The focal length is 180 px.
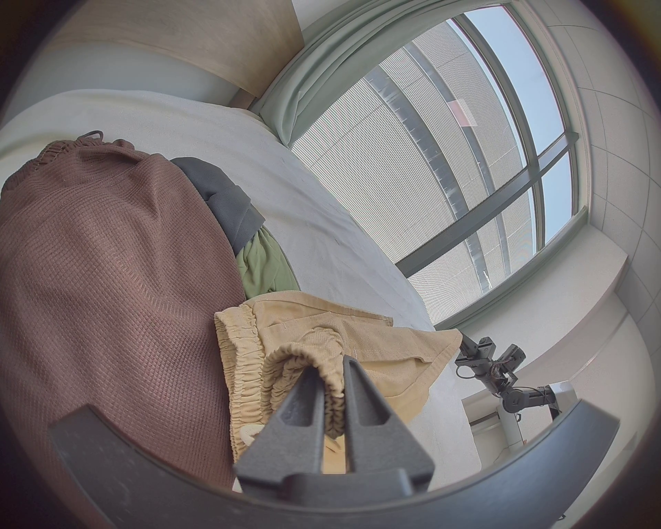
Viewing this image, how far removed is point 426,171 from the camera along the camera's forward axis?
1.069 metres

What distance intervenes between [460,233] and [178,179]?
65.01 inches

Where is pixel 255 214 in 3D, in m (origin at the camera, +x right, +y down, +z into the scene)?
(-0.106, -0.071, 0.235)

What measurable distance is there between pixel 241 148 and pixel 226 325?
1.548 ft

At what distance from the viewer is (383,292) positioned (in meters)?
0.654

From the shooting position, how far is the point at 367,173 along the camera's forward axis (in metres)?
1.086

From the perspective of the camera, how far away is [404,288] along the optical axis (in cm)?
107.9

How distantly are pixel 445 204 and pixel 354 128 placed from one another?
905 millimetres

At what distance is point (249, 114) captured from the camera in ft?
2.135

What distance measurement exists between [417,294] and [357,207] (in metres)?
0.939

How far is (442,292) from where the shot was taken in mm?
1621

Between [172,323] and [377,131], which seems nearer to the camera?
[172,323]

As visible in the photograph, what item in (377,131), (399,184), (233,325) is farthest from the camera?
(399,184)

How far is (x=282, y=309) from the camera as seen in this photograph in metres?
0.180

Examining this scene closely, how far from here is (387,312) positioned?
550mm

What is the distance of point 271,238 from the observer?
0.251 m

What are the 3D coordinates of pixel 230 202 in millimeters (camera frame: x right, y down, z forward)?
(-120, -75, 190)

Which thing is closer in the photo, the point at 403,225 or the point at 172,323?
the point at 172,323

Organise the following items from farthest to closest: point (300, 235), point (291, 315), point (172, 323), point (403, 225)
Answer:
point (403, 225) > point (300, 235) > point (291, 315) > point (172, 323)

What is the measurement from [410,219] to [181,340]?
4.864ft

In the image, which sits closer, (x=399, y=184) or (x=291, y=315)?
(x=291, y=315)

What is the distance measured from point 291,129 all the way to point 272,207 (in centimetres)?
76.3

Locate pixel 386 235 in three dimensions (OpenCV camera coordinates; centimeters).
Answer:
(45.7, -23.8, 139.6)
